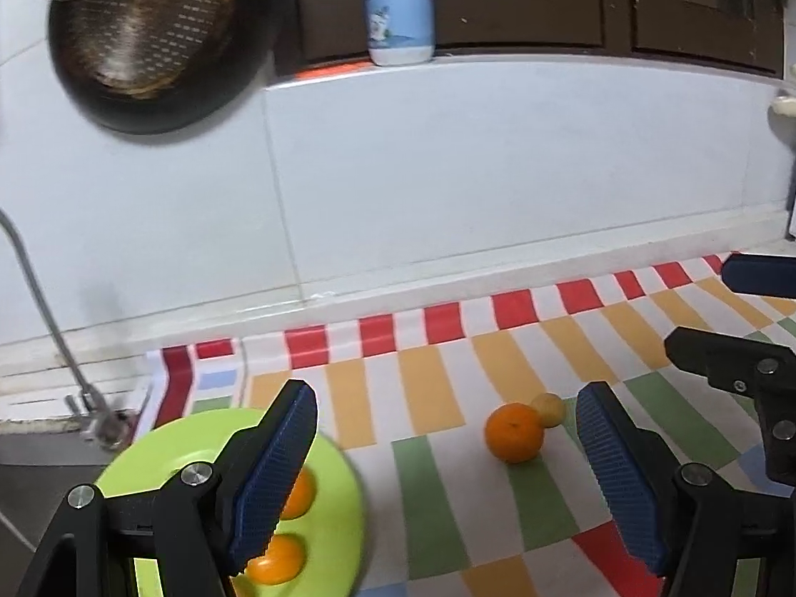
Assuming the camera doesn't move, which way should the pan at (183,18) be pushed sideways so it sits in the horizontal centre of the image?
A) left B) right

B) right

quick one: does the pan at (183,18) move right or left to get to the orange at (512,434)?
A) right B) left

A) right

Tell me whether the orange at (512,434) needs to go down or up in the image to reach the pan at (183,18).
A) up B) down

A) up

